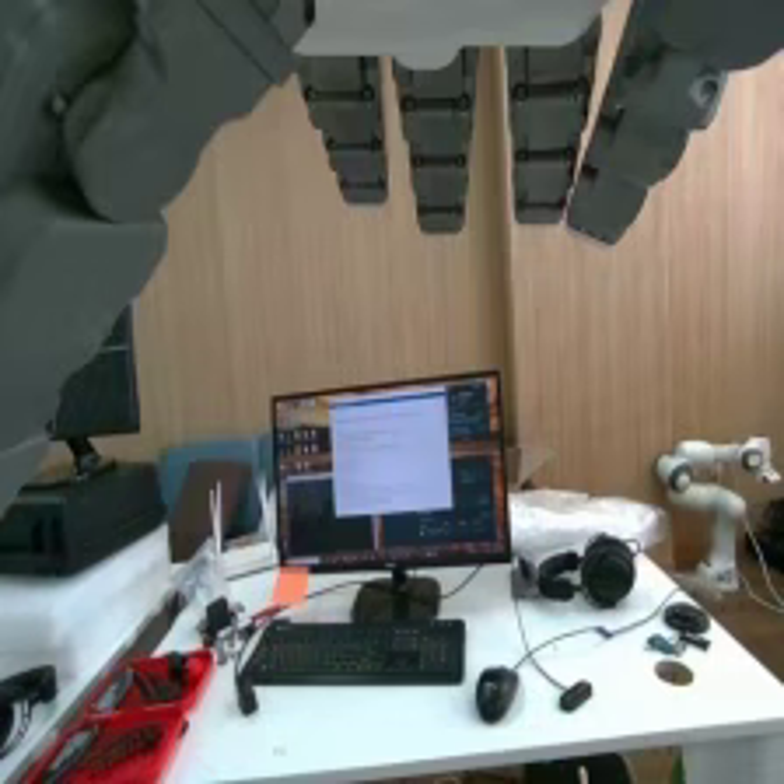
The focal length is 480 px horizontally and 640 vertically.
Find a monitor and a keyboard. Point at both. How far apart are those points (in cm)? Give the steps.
Monitor: at (411, 474), depth: about 108.5 cm
Keyboard: at (400, 652), depth: about 93.5 cm
Offset across the image: about 24.5 cm
Depth offset = 108.5 - 93.5 = 15.0 cm
Total distance = sqrt(offset across the image^2 + depth offset^2) = sqrt(24.5^2 + 15.0^2) = 28.7 cm
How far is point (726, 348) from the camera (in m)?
2.507
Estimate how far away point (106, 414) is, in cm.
116.1
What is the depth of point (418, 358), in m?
2.670
